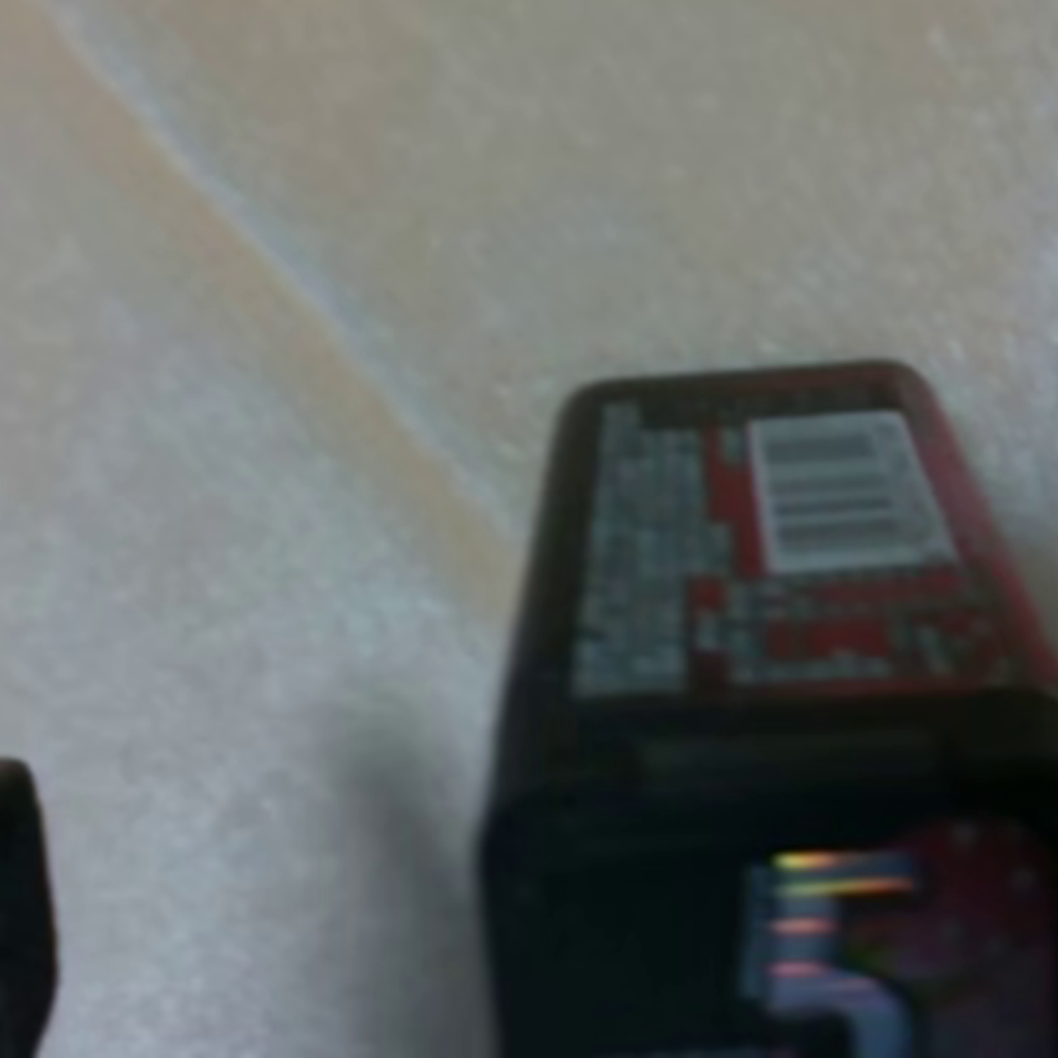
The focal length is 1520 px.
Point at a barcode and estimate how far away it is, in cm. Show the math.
Position in the image: (838, 482)
Opposite edges: (757, 498), (927, 486)
Span in the image = √((927 − 757)² + (498 − 486)²) = 170 px
Real span ≈ 1.4 cm
Distance from the camera = focal length × real span ÷ span in the image = 1520 × 1.4 ÷ 170 = 12.5 cm
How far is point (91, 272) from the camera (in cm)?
16.7
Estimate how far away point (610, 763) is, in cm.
9.8
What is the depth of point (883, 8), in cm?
15.3
